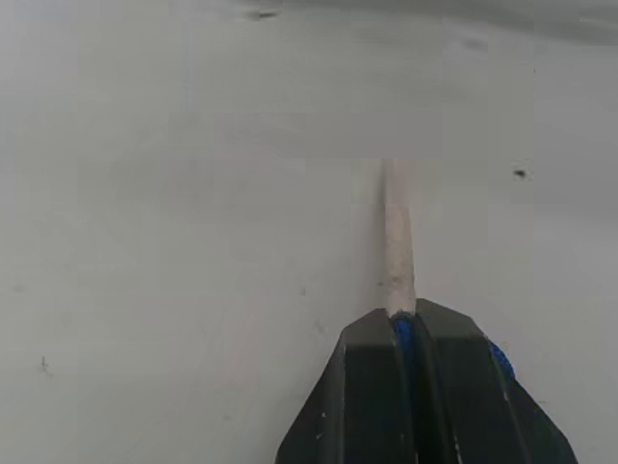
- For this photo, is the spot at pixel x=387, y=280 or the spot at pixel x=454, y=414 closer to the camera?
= spot at pixel x=454, y=414
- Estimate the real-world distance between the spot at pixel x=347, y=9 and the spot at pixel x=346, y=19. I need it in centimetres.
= 0.5
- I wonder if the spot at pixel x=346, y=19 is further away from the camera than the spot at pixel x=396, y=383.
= yes
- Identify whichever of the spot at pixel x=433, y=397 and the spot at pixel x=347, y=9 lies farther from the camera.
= spot at pixel x=347, y=9
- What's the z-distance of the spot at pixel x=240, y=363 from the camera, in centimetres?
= 10.8
